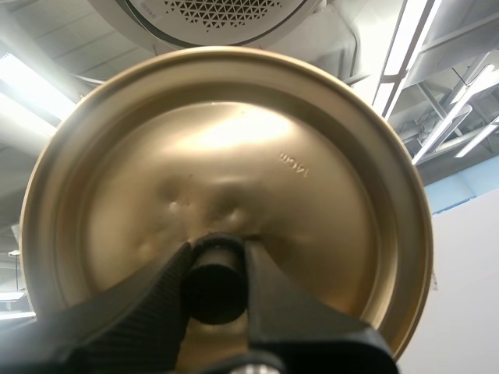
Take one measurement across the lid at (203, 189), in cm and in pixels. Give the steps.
Physical size ≈ 16.6 cm
Endpoints: (35, 171), (428, 214)
Size in pixels = √((428 − 35)² + (214 − 171)²) = 395 px
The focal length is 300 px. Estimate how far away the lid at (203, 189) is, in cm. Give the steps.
Distance from the camera = focal length × physical size ÷ size in pixels = 300 × 16.6 ÷ 395 = 12.6 cm
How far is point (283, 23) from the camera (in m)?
0.850
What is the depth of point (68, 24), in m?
1.655
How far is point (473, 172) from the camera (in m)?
5.216
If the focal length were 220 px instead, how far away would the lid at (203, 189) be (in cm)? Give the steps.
Distance from the camera = focal length × physical size ÷ size in pixels = 220 × 16.6 ÷ 395 = 9.2 cm
